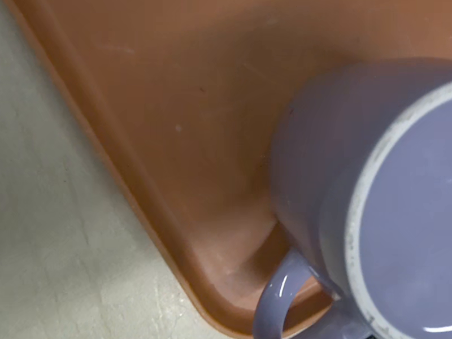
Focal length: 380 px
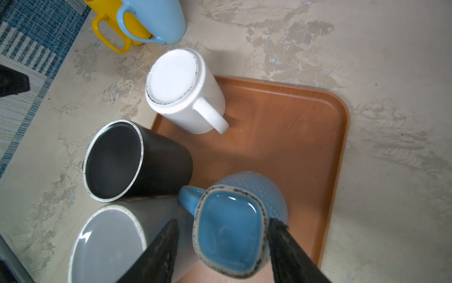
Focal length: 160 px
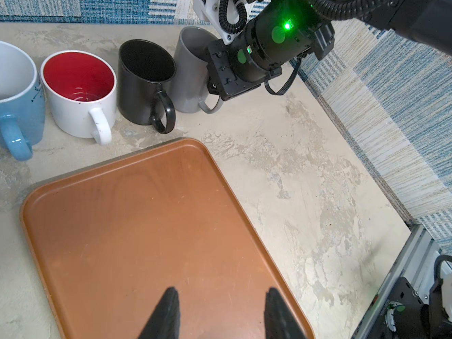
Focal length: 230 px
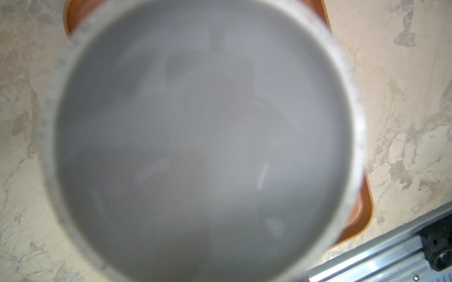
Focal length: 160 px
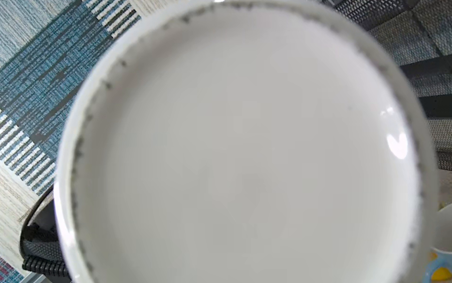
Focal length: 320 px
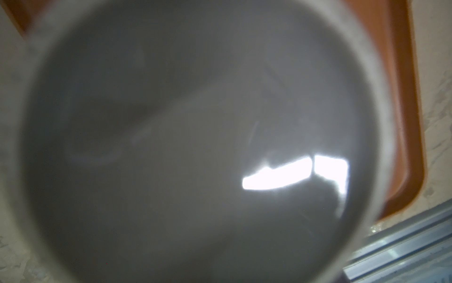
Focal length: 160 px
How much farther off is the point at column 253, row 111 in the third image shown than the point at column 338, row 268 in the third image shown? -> approximately 9.8 cm
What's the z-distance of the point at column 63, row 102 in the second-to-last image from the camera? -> approximately 68.3 cm
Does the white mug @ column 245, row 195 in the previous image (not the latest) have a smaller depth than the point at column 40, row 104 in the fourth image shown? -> yes
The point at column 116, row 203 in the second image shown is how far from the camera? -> approximately 12.9 cm
